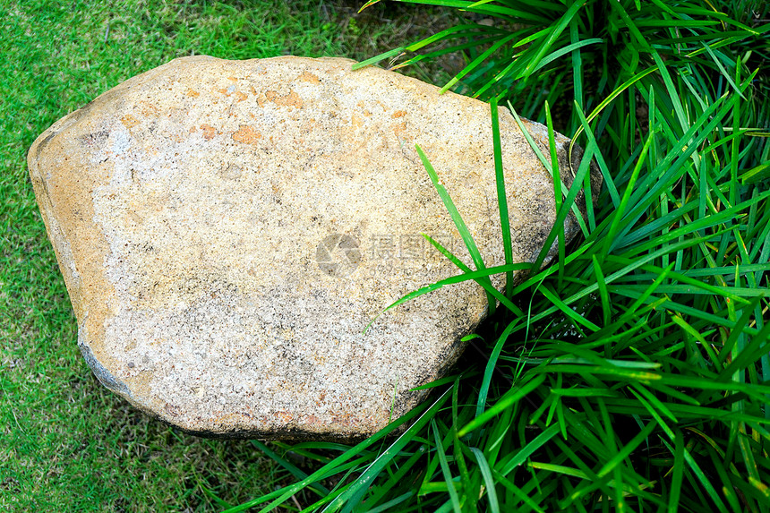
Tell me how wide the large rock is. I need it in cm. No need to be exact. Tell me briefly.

Something like 50 centimetres.

